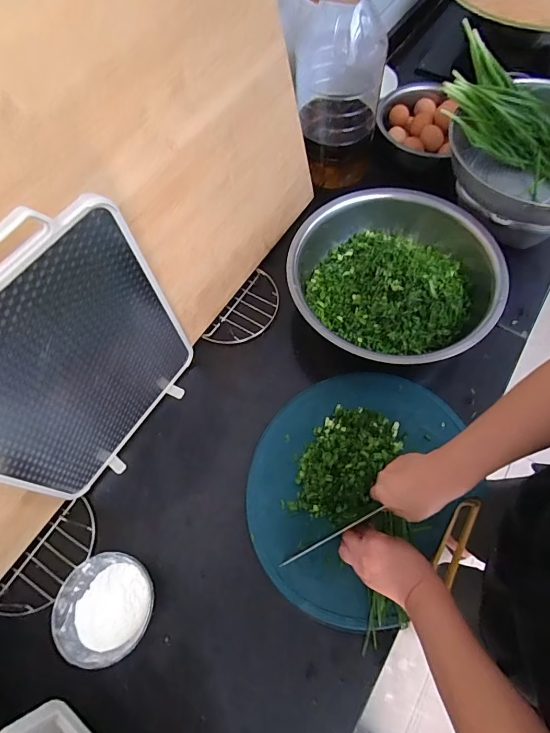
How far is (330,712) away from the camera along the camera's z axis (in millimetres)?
481

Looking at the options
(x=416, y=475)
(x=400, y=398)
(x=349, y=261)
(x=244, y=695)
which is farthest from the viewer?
(x=349, y=261)

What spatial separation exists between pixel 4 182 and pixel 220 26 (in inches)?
13.79

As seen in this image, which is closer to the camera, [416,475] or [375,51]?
[416,475]

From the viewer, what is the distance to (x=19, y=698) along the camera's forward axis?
52.3 centimetres

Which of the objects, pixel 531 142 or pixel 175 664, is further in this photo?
pixel 531 142

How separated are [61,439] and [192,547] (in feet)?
0.760

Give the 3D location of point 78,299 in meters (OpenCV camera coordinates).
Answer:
(-0.203, -0.069, 0.429)

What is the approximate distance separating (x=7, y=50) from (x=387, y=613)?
0.718m

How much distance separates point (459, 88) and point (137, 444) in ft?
2.622

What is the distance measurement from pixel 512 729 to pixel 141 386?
555 millimetres

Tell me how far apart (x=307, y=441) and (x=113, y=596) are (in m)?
0.331

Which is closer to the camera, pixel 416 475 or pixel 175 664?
pixel 416 475

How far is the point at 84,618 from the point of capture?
21.13 inches

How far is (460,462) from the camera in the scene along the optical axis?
1.395 ft

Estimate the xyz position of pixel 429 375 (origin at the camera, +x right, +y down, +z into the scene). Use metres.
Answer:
(0.262, 0.015, 0.671)

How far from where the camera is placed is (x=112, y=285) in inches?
18.22

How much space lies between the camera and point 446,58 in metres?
1.146

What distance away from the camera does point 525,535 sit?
0.471m

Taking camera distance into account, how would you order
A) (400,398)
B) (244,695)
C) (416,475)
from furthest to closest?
(400,398) > (244,695) > (416,475)

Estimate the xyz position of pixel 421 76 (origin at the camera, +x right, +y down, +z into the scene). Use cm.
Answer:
(38.2, -75.0, 102.8)

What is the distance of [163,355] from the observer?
2.066 ft

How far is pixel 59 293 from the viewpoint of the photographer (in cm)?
40.7
